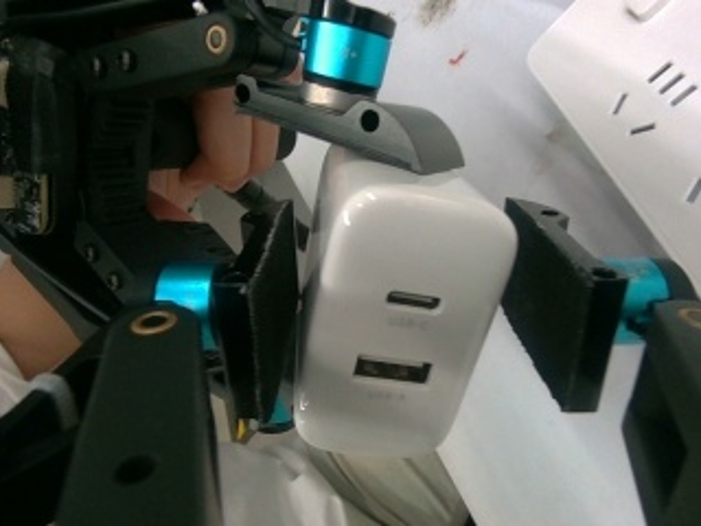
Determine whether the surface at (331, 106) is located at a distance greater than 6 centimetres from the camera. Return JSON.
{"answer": true}
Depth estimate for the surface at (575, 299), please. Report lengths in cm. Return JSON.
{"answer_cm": 7.7}
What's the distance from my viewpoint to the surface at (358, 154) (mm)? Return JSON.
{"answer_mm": 85}
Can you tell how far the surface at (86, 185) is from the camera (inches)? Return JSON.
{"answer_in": 5.0}
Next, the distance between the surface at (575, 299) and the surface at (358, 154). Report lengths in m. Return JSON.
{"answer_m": 0.044}
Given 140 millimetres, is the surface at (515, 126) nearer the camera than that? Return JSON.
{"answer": false}
